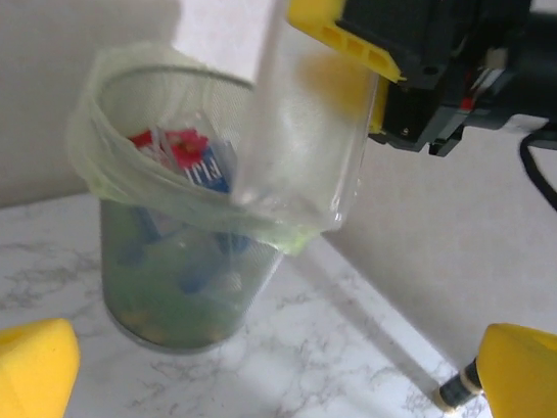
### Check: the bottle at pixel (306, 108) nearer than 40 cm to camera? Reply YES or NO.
YES

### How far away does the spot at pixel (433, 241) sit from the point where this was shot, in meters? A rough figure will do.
Approx. 0.70 m

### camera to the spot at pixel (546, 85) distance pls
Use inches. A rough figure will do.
Approx. 7 in

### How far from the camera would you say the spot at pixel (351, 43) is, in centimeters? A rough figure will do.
Approx. 18 cm

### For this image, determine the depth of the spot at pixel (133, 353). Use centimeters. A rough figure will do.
Approx. 49 cm

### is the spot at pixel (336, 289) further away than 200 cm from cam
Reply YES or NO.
NO

